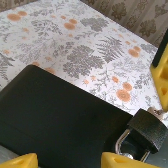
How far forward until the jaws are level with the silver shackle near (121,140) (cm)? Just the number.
3.5
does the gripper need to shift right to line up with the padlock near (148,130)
Yes
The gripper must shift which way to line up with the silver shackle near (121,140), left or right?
right
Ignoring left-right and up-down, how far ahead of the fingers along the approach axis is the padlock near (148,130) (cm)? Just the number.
4.1
